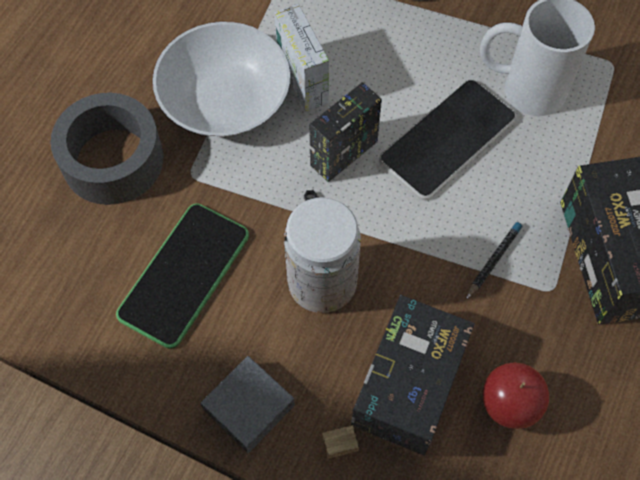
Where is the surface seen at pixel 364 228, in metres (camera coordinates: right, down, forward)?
(0.046, -0.012, 0.952)

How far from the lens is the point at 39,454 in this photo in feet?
5.479

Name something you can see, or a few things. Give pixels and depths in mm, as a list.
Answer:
- phone (447, 139): 988 mm
- jar (322, 254): 804 mm

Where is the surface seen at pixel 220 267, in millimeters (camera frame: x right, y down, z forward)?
(-99, 27, 925)

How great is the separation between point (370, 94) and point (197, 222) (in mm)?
218

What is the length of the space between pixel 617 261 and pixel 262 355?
34.4cm

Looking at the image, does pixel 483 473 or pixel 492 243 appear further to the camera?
pixel 492 243

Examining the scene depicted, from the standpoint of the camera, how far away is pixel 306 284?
85.1 centimetres

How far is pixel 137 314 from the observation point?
90.4 cm

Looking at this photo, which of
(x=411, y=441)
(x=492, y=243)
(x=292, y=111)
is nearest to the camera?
(x=411, y=441)

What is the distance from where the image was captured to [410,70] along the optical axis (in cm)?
103.7

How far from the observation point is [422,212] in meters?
0.960

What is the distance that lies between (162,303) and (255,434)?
16.6cm

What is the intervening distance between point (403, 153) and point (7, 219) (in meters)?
0.418

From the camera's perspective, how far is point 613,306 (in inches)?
33.93

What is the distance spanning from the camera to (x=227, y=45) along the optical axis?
3.371ft

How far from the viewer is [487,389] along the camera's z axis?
2.755 feet

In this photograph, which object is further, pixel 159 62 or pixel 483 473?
pixel 159 62
